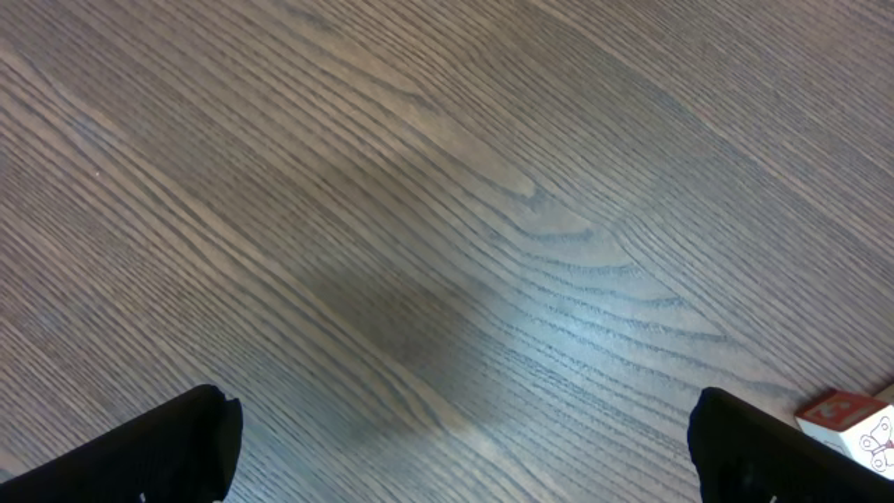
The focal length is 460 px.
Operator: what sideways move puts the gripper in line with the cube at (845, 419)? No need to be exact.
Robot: 20 centimeters to the right.
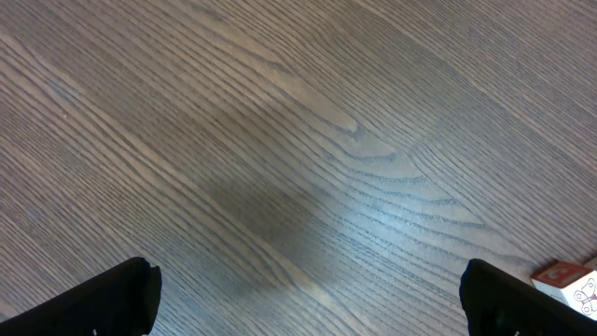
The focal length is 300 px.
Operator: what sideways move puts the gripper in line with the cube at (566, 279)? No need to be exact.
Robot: 20 centimeters to the right.
